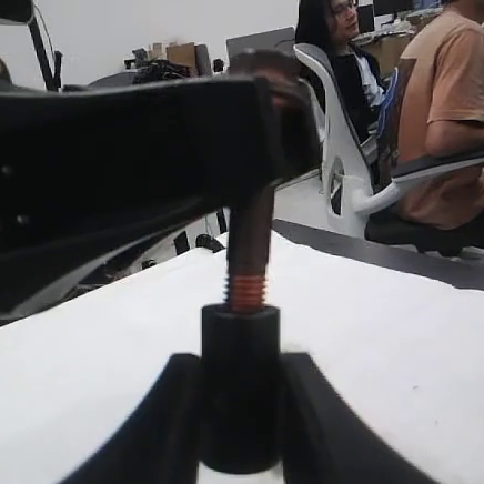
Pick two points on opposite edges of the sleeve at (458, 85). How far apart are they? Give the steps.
Actual size ≈ 21.5 cm
Edges: (458, 31), (458, 120)
Apparent size = 120 - 31 = 89 px
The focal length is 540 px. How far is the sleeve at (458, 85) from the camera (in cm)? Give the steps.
Distance from the camera = focal length · actual size / apparent size = 540 · 21.5 / 89 = 130.4 cm
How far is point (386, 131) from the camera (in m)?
1.584
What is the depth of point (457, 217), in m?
1.543
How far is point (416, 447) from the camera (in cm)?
40.1
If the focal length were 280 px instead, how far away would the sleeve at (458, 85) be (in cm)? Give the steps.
Distance from the camera = focal length · actual size / apparent size = 280 · 21.5 / 89 = 67.6 cm
